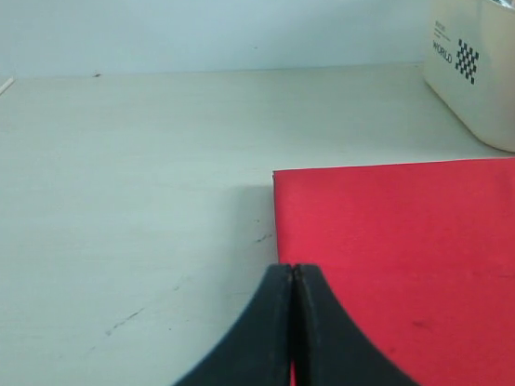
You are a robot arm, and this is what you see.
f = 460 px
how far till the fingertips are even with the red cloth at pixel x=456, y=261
about 0.196 meters
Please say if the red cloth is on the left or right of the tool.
right
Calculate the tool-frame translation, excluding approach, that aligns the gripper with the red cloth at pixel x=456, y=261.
right: 0.121 meters, down: 0.107 meters
